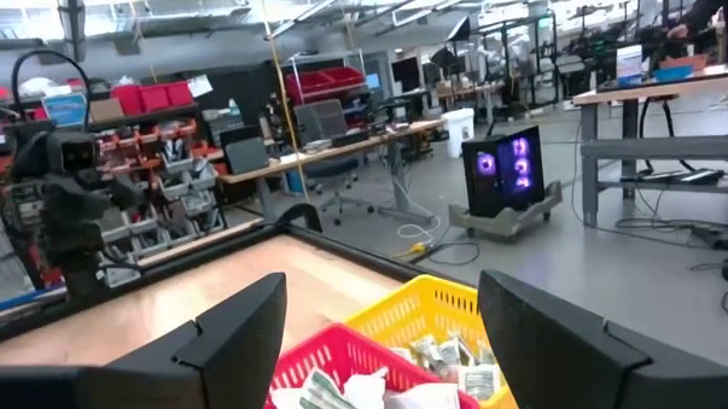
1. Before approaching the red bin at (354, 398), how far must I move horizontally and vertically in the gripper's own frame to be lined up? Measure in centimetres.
left 0.3 cm, down 15.7 cm
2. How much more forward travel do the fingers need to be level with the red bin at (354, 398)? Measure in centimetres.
11.6 cm
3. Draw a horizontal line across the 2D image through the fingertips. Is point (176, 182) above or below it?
above
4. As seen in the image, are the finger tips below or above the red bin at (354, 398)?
above
